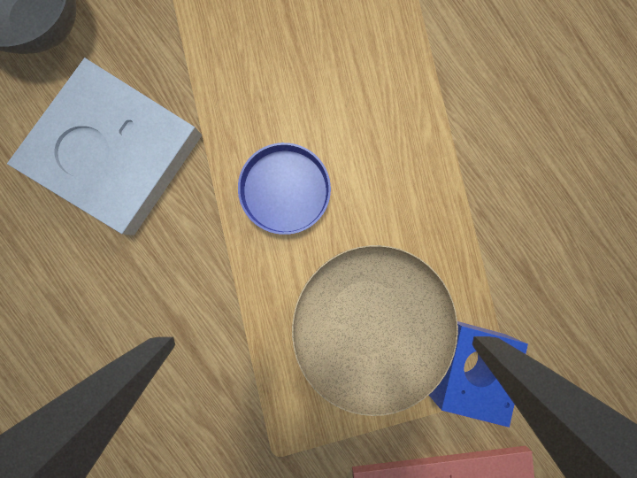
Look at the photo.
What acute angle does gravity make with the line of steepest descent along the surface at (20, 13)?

90 degrees

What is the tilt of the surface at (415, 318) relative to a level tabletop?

25 degrees

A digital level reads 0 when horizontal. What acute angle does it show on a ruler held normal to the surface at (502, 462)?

90 degrees

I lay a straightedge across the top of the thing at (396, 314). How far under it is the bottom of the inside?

1.5 inches

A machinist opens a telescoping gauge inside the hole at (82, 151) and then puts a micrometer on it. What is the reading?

2.1 inches

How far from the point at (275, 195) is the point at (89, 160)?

7.5 inches

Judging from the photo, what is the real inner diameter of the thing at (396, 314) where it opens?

6.3 inches

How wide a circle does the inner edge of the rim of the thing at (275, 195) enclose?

3.7 inches

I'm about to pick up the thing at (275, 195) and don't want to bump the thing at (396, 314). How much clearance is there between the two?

1.7 inches

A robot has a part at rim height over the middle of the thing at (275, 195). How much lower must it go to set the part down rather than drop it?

0.5 inches

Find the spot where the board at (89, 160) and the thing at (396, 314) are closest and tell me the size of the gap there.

7.2 inches

